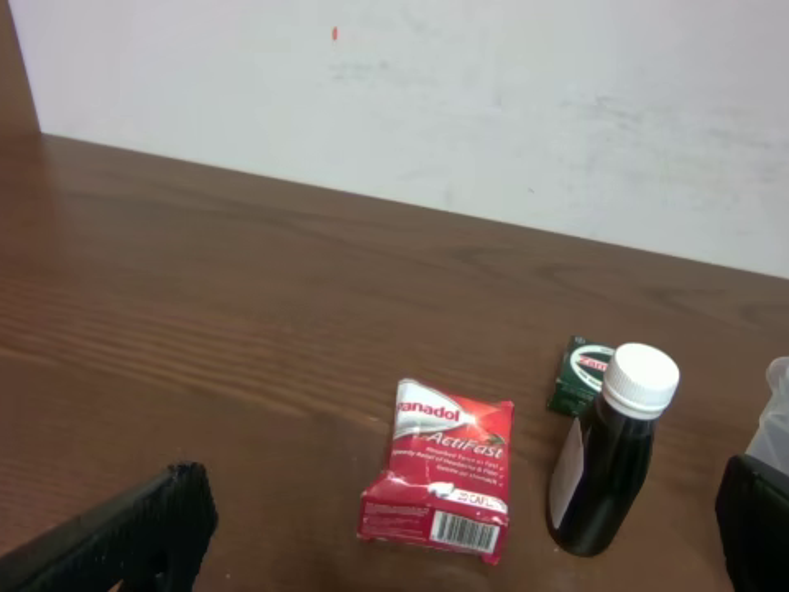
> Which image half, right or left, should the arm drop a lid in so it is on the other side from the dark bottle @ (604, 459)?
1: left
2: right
1: left
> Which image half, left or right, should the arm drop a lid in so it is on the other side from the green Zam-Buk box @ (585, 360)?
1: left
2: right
1: left
